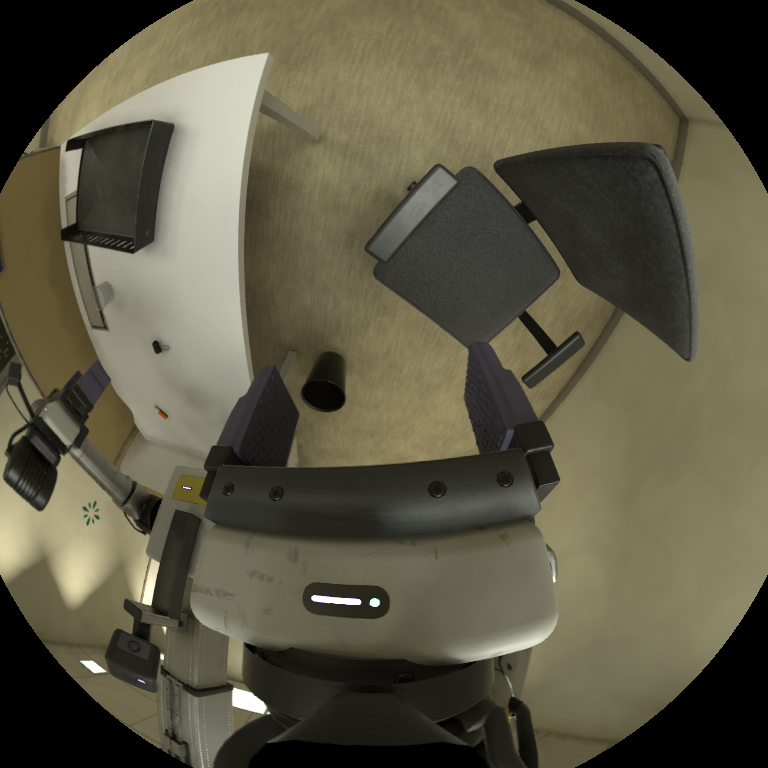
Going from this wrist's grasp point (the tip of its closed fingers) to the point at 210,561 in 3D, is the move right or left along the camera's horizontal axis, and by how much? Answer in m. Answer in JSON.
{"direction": "left", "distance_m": 0.041}

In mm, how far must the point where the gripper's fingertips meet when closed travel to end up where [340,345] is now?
1300

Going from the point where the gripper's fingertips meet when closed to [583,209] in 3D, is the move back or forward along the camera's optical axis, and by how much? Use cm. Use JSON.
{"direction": "forward", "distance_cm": 13.6}

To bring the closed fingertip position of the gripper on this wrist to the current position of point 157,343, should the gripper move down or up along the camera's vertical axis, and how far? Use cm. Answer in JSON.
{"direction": "up", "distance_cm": 10.2}

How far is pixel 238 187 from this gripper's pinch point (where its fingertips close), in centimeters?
42.6

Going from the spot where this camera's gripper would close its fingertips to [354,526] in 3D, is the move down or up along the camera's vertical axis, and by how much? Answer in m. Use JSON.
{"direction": "down", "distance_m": 0.035}

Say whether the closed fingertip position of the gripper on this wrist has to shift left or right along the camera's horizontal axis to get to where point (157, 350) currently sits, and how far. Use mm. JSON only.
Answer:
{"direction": "left", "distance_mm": 577}

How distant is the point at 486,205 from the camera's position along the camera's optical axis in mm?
530

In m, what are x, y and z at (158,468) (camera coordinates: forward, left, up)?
(0.745, 0.940, -0.352)

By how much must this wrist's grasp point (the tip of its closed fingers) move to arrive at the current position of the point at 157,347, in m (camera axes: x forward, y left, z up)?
(0.348, 0.576, 0.093)

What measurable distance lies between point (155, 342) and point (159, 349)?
0.023m

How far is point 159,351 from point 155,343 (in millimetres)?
27

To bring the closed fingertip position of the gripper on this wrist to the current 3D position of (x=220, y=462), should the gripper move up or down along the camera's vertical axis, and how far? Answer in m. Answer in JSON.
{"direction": "down", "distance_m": 0.030}

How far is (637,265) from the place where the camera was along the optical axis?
0.808 feet

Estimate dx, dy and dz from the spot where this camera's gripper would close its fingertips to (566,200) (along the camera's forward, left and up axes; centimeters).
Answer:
(15.4, -31.9, 31.5)

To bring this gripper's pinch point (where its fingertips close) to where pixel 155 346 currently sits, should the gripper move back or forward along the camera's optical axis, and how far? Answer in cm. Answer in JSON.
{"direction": "forward", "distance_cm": 34.0}

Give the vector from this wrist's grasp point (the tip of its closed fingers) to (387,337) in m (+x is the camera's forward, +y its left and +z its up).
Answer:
(1.230, -0.024, 0.247)

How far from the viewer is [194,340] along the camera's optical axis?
1.597 ft

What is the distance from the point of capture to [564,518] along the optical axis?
1.320 meters
